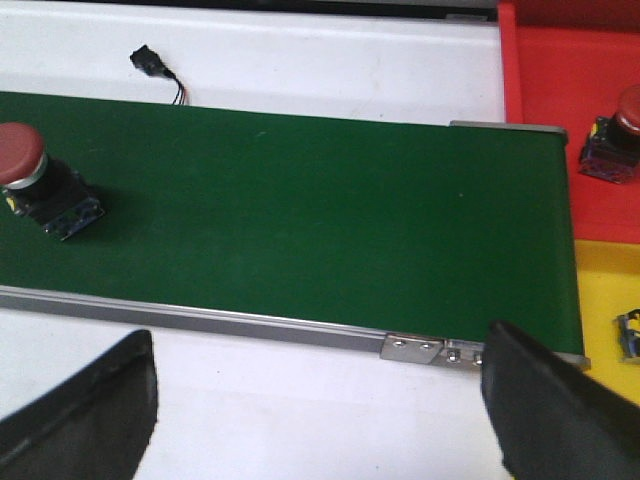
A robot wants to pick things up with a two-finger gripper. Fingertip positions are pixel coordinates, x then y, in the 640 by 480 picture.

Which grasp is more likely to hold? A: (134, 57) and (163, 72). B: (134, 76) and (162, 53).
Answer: B

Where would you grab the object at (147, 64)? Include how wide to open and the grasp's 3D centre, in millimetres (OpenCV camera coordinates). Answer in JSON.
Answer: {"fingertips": [[138, 82], [169, 54]], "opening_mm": 40, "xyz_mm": [-151, -149, 460]}

